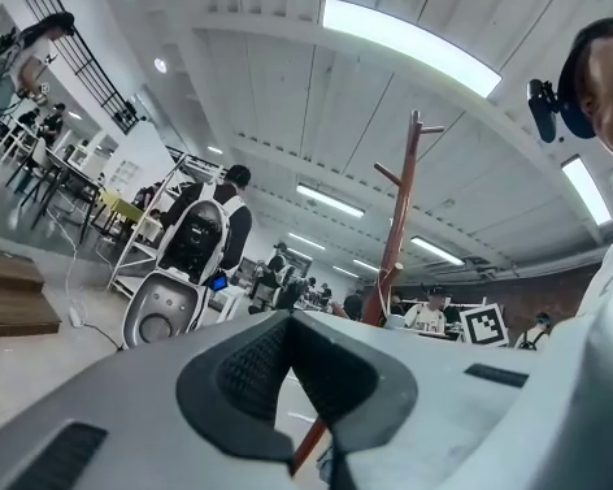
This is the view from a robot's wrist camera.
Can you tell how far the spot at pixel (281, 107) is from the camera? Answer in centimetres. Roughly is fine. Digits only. 207
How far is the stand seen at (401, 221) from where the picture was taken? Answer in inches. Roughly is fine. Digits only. 18
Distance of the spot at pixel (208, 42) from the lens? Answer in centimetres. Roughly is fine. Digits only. 132
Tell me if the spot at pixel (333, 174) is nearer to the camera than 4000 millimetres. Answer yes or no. Yes
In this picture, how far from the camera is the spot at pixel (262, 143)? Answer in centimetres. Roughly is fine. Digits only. 295
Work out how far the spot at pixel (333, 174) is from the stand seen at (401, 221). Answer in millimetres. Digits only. 2801
